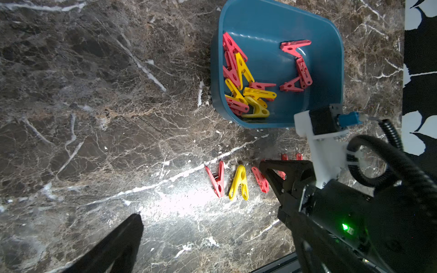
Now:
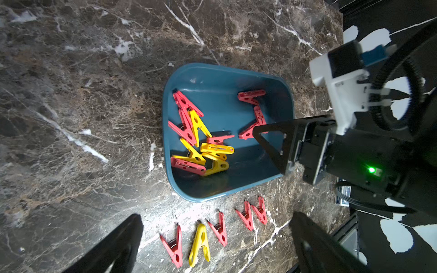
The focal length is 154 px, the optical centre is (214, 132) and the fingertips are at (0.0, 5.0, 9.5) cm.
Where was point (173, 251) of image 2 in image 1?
[216, 181]
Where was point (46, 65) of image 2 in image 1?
[123, 1]
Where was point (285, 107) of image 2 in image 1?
[332, 62]
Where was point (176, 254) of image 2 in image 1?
[218, 184]
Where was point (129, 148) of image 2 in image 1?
[182, 82]
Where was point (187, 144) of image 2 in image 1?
[232, 85]
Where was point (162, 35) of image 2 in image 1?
out of view
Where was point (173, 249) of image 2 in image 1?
[216, 180]
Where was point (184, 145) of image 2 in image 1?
[228, 87]
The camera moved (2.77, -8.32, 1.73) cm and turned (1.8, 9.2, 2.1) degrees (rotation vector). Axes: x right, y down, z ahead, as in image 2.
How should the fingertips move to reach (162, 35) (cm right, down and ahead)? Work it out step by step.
Match in image 1: out of view, so can't triangulate
Estimated depth ≈ 23.4 cm
Right of the camera ≈ -7.9 cm
Down from the camera ≈ -13.8 cm
From the fingertips = (right, down, depth) - fingertips = (-7.9, -13.8, 23.4) - (0.0, 5.0, 9.5) = (-7.9, -18.8, 13.9) cm
Would closing now pinch that exact spot? no
